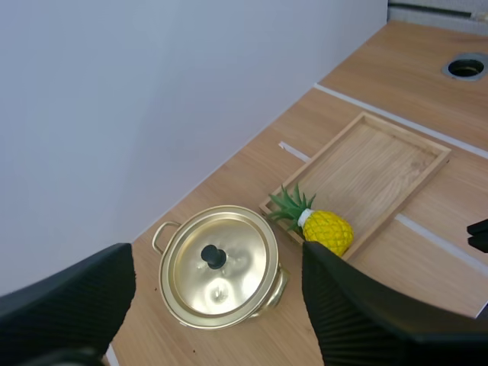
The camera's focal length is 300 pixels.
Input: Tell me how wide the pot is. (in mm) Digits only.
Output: 168
